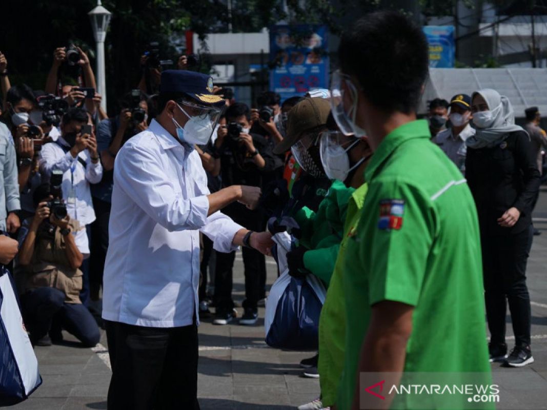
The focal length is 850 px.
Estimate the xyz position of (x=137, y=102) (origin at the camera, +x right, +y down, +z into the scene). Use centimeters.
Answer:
(-125, -95, 778)

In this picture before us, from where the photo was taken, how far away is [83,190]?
7.70 metres

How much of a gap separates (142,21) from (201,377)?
9336mm

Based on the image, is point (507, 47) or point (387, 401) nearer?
point (387, 401)

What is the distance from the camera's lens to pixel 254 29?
18419 millimetres

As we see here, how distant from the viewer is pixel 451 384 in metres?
2.21

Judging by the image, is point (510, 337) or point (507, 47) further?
point (507, 47)

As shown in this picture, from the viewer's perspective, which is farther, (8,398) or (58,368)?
(58,368)

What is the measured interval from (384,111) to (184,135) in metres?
1.75

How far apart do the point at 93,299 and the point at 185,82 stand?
16.5 feet

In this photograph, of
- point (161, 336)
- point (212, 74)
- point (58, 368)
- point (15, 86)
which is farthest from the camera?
point (212, 74)

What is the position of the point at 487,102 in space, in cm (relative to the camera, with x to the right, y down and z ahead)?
(163, -78, 645)

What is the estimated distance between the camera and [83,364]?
255 inches

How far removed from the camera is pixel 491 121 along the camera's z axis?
6342 mm

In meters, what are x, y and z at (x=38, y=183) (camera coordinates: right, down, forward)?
(-2.12, -0.20, 7.63)

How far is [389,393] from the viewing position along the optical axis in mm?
2133

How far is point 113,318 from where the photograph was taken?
3.70 m

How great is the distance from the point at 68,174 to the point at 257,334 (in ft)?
7.30

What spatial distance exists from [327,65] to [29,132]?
45.8 feet

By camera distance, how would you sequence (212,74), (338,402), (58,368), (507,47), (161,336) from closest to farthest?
1. (338,402)
2. (161,336)
3. (58,368)
4. (212,74)
5. (507,47)

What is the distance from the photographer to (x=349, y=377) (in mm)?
2326

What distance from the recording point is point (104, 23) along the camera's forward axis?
11.9 m

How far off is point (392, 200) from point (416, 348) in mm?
394
